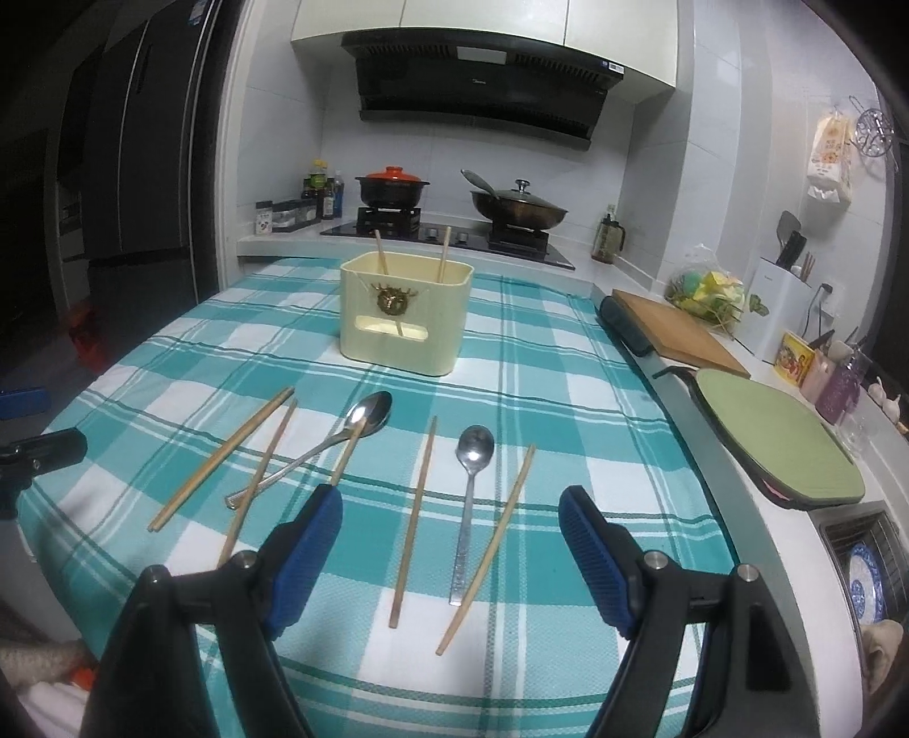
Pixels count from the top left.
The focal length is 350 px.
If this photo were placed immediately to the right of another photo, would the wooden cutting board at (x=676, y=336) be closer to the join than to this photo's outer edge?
no
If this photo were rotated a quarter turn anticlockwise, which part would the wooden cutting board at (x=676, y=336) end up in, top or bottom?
top
